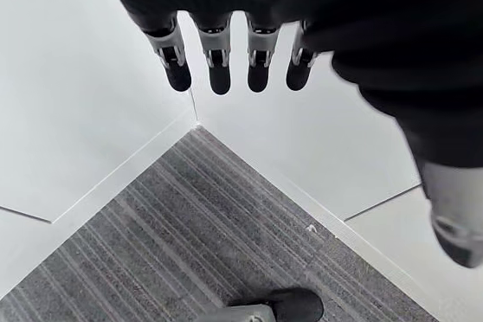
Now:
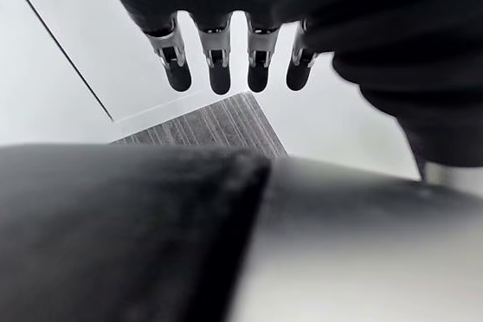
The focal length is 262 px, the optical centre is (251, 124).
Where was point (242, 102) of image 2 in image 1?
[196, 140]
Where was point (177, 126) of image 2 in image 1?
[132, 194]
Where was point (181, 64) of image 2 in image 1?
on the gripper
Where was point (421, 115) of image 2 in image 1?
on the gripper
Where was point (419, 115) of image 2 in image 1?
on the gripper
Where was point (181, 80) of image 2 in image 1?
on the gripper
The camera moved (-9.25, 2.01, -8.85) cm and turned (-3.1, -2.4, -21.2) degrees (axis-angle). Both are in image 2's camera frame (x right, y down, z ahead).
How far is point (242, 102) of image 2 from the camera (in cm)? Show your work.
In image 1: (196, 140)
Lens distortion: small
Corrected for the turn = (196, 140) rotated by (3.1, 2.4, 21.2) degrees = (208, 107)
Parallax in x = 208 - 242 = -34 px
Pixels from centre = 208 - 251 = -43 px
Depth = (focal length * move right - pixels from centre * move ahead) / parallax = (262 * (-9.25) - (-43) * (-8.85)) / (-34) = (-2423.5 - 380.55) / (-34) = -2804.05 / (-34) = 82.5 cm
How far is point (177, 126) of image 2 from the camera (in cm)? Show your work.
In image 1: (132, 194)
Lens distortion: small
Corrected for the turn = (132, 194) rotated by (3.1, 2.4, 21.2) degrees = (132, 134)
Parallax in x = 132 - 177 = -45 px
Pixels from centre = 132 - 251 = -119 px
Depth = (focal length * move right - pixels from centre * move ahead) / parallax = (262 * (-9.25) - (-119) * (-8.85)) / (-45) = (-2423.5 - 1053.15) / (-45) = -3476.65 / (-45) = 77.3 cm
